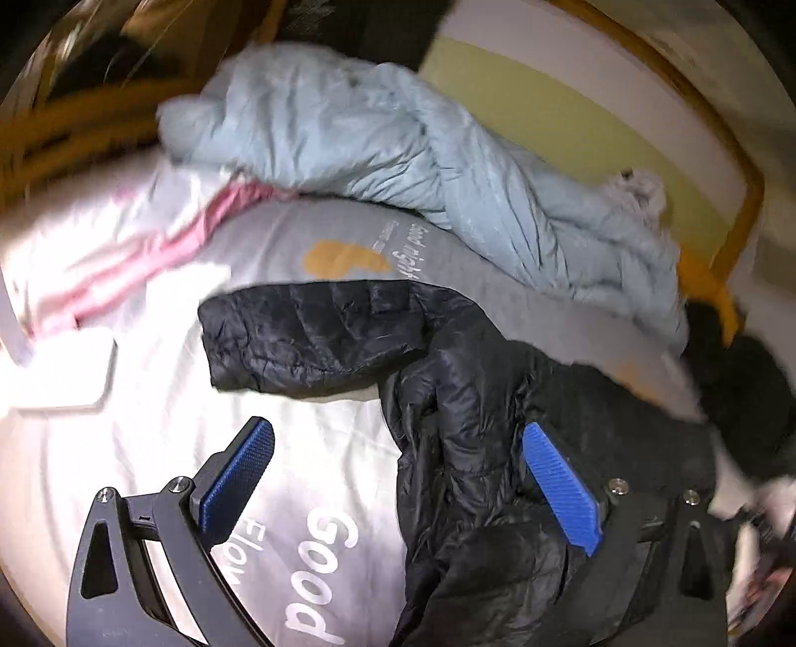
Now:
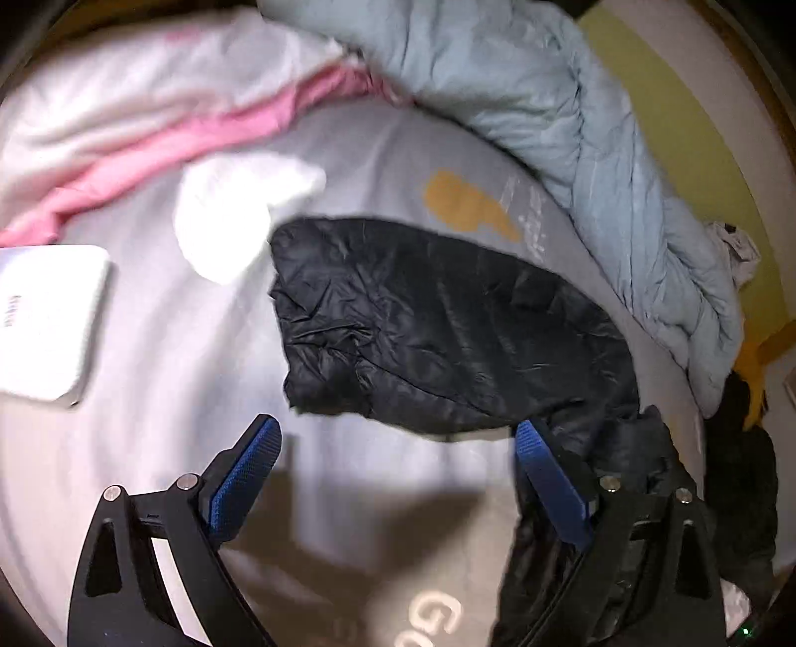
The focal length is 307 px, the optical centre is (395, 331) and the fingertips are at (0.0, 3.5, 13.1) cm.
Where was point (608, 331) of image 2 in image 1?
[458, 302]
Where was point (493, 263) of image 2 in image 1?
[346, 289]
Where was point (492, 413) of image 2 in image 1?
[332, 370]
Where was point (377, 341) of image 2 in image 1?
[250, 344]
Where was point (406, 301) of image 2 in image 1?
[268, 321]
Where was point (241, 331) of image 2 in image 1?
[187, 358]
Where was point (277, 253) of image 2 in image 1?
[200, 316]
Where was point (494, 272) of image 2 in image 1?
[348, 295]
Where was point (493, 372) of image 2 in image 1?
[332, 348]
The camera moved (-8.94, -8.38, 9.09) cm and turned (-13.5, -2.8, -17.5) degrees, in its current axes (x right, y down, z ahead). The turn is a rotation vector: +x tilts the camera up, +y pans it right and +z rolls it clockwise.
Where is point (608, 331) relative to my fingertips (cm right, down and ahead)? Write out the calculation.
Match in image 1: (458, 302)
Lens distortion: too large to triangulate
Depth by eye: about 23.0 cm
Right of the camera: about 19.4 cm
Down from the camera: about 0.0 cm
Offset = (right, down, depth) - fingertips = (19.4, 0.0, 23.0) - (0.0, 3.5, 13.1) = (19.4, -3.5, 9.9) cm
Between the fingers? no
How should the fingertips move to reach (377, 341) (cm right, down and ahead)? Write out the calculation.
Match in image 1: (250, 344)
Lens distortion: small
Corrected for the turn = (250, 344) rotated by (13.5, 2.8, 17.5) degrees = (277, 229)
Parallax in y = 229 - 341 = -112 px
Pixels from centre = 229 - 331 = -102 px
Depth = (focal length * move down - pixels from centre * move ahead) / parallax = (307 * (-8.38) - (-102) * 9.09) / (-112) = (-2572.66 - (-927.18)) / (-112) = -1645.48 / (-112) = 14.7 cm
Right of the camera = (x - centre x) * depth / focal length = (377 - 395) * 14.7 / 307 = -0.9 cm
Down from the camera = (y - centre y) * depth / focal length = (341 - 331) * 14.7 / 307 = 0.5 cm
Offset = (right, down, depth) - fingertips = (-0.9, 0.5, 14.7) - (0.0, 3.5, 13.1) = (-0.9, -3.0, 1.6) cm
Between the fingers? no
